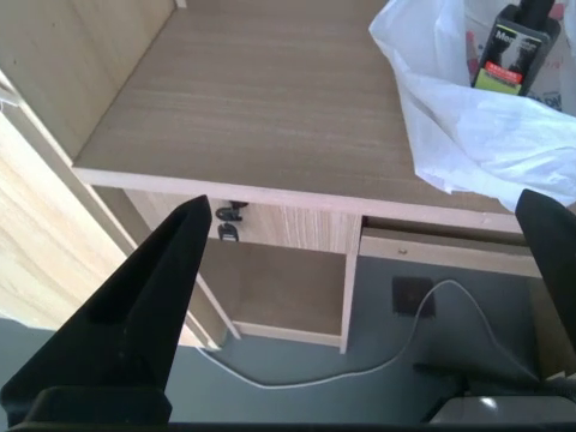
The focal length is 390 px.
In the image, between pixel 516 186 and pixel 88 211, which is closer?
pixel 516 186

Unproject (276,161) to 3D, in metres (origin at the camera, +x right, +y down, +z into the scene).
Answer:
(-0.010, -0.053, 0.389)

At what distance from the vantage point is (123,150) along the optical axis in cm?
41.1

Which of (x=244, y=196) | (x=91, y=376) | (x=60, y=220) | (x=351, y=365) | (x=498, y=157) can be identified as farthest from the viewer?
(x=351, y=365)

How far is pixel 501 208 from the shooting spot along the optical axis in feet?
1.120

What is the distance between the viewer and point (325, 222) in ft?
1.390

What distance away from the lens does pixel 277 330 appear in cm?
84.4

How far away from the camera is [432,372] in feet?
2.760

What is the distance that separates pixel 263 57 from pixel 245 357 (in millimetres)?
668

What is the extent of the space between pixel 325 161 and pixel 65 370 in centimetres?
33.1

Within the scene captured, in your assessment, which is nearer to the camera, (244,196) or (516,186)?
(516,186)

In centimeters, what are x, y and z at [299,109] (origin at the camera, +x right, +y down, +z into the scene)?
(1.4, -11.6, 43.2)

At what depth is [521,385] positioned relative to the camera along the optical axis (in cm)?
80.7

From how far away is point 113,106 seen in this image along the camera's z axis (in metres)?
0.452

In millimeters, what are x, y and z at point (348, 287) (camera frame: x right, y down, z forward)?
(94, 110, 589)

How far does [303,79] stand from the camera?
46.1cm

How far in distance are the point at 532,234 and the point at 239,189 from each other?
294 millimetres

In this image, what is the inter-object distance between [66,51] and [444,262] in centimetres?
45.4

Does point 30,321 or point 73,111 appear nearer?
point 73,111

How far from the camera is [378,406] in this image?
32.10 inches

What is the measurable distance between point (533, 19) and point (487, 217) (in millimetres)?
189

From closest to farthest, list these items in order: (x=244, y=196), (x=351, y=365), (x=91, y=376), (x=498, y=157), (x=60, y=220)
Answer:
(x=91, y=376)
(x=498, y=157)
(x=244, y=196)
(x=60, y=220)
(x=351, y=365)

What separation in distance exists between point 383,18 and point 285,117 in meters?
0.154
